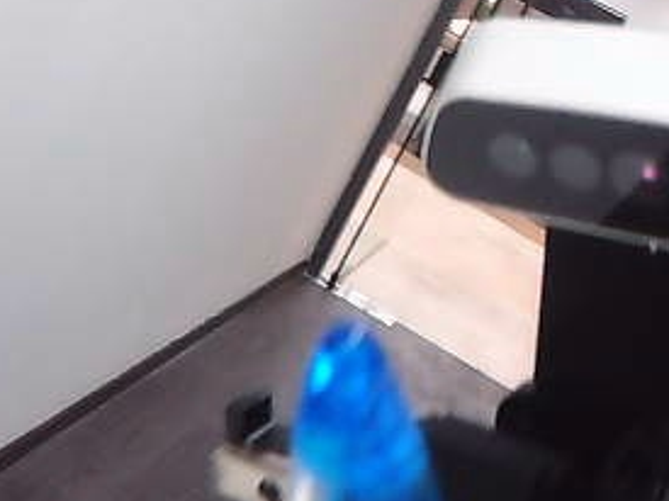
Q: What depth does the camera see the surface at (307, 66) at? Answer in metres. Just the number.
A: 2.14
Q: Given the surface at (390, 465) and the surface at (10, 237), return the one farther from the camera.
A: surface at (10, 237)
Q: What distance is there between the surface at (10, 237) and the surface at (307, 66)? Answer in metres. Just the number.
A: 0.81
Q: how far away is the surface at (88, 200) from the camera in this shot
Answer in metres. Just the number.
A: 1.64
